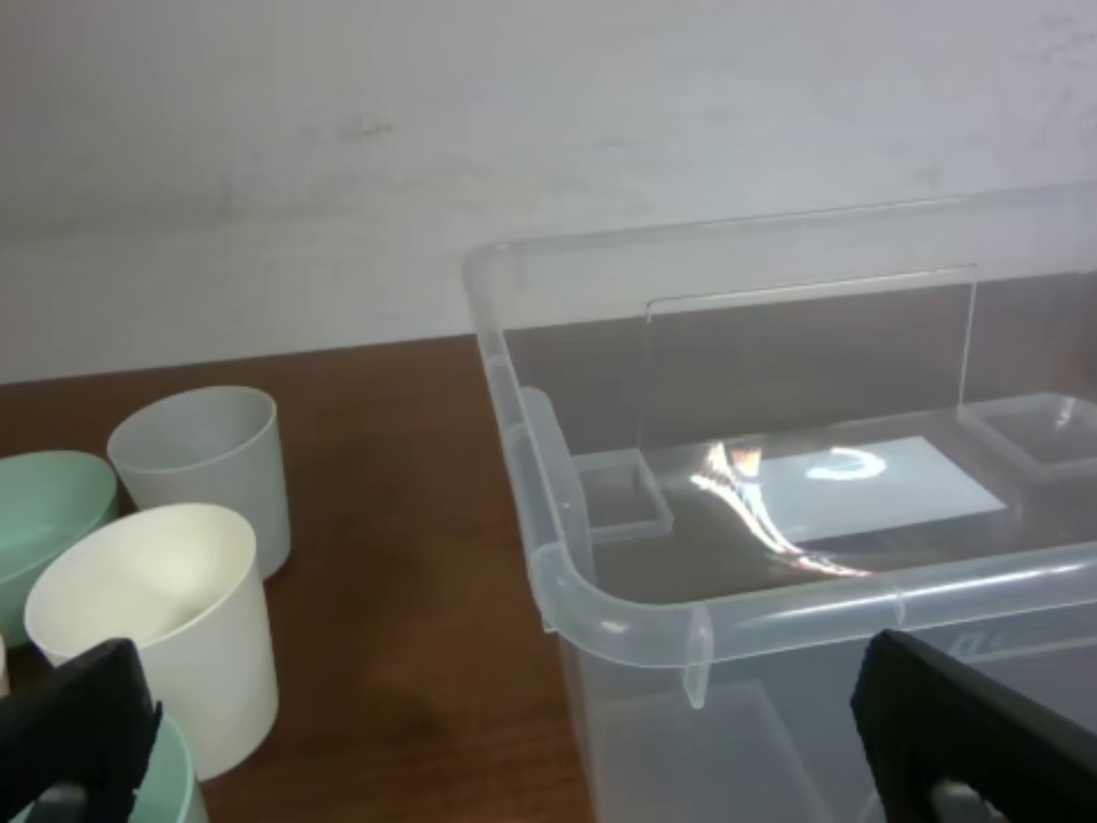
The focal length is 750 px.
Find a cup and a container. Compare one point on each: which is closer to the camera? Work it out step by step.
Cup: pixel (218, 465), depth ≈ 32.4 cm
Container: pixel (867, 424), depth ≈ 45.2 cm
Comparison: 32.4 < 45.2
Closer to the camera: cup
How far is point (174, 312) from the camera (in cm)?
58.9
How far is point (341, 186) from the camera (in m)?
0.555
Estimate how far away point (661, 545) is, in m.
0.372
